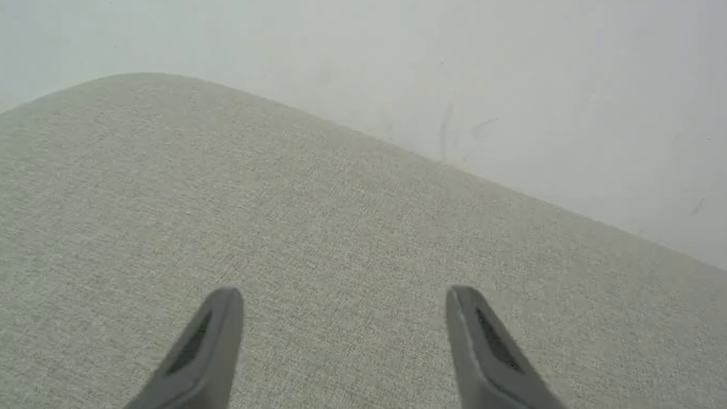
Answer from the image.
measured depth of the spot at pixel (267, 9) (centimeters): 55.8
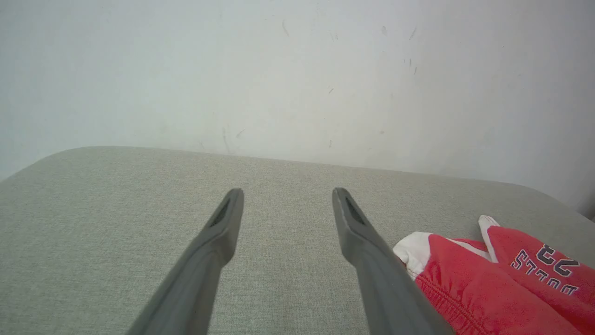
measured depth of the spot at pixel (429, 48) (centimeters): 47.9
